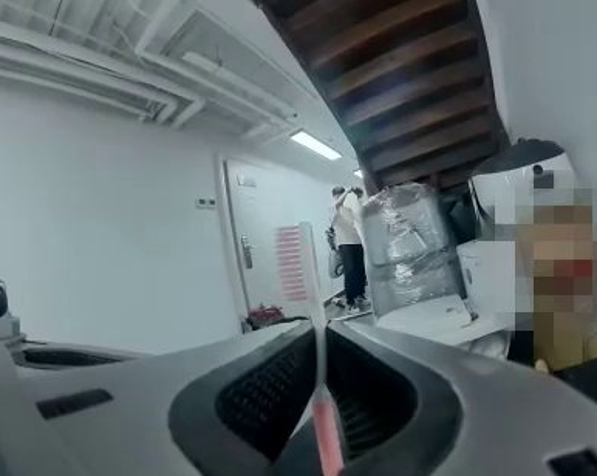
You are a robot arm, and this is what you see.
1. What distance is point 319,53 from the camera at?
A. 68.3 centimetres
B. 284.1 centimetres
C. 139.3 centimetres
C.
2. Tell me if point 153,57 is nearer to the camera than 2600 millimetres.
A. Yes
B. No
A.
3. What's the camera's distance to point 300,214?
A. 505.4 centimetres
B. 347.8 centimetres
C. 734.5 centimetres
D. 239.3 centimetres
B.
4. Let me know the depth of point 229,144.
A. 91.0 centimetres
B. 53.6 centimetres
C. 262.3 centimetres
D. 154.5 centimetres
C.
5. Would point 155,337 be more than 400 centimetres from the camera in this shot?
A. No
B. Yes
A.
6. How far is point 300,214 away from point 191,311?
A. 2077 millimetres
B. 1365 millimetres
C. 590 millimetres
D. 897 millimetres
A.
